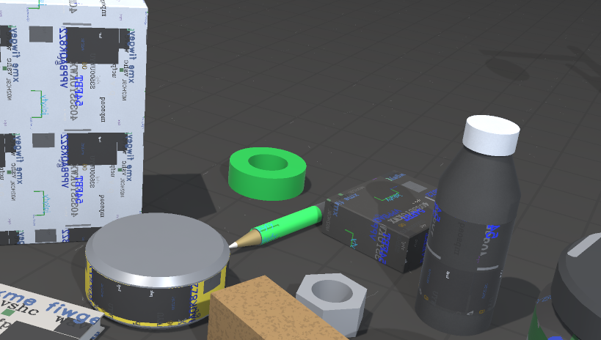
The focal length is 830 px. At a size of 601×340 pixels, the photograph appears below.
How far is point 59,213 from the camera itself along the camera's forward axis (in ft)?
1.766

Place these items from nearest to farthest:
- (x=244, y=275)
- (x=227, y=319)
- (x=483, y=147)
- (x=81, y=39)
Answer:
(x=227, y=319)
(x=483, y=147)
(x=81, y=39)
(x=244, y=275)

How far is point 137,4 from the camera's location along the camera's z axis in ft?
1.640

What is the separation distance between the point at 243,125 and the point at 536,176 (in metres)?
0.271

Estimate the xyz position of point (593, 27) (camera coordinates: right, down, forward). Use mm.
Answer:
(475, -232, 1339)

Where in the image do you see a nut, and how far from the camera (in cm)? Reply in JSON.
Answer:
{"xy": [334, 292], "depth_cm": 50.5}

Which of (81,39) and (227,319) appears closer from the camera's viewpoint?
(227,319)

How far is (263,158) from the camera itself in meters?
0.673

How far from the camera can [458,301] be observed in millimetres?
488

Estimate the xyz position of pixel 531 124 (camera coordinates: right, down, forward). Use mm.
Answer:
(243, -48, 868)

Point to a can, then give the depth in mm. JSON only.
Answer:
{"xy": [155, 270], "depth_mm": 464}

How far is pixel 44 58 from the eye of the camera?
49.4 cm

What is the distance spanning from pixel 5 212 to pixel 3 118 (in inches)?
2.53

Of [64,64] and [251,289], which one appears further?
[64,64]

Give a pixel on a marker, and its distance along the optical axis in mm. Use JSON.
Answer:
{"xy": [282, 226], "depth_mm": 579}

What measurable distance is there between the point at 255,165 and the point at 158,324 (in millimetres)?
230

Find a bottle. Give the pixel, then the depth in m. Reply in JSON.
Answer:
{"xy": [470, 230], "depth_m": 0.469}

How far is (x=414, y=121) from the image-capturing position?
2.750 ft

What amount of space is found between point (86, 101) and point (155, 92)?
0.325 meters

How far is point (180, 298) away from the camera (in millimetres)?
463

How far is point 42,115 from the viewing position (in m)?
0.508
